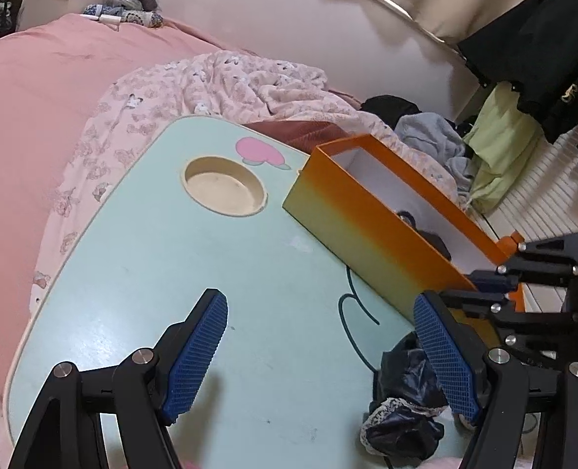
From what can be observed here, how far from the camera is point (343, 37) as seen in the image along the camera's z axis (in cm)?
115.1

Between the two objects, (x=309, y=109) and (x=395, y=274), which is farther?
(x=309, y=109)

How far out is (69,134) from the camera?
408mm

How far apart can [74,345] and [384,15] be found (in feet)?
4.93

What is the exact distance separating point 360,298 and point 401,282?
0.04 metres

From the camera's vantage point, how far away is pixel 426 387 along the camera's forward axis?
5.80 inches

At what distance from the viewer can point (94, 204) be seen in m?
0.34

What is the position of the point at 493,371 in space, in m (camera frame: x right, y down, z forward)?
(0.054, 0.039, 0.063)

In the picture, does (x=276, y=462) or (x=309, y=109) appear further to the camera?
(x=309, y=109)

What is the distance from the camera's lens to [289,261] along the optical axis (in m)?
0.23

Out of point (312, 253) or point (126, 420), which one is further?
point (312, 253)

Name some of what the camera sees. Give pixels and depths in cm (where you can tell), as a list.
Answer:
- orange box [370, 230]: 22.8 cm
- thin dark cord [342, 318]
- pale green counter [148, 270]: 17.0 cm
- crumpled black lace-trimmed garment [407, 403]

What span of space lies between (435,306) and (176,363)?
0.09m

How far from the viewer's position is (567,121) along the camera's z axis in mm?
561

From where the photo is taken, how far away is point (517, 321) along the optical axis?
13.7 cm

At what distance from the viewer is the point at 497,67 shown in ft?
2.77

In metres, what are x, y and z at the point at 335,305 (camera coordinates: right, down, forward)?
(0.033, 0.053, 0.219)
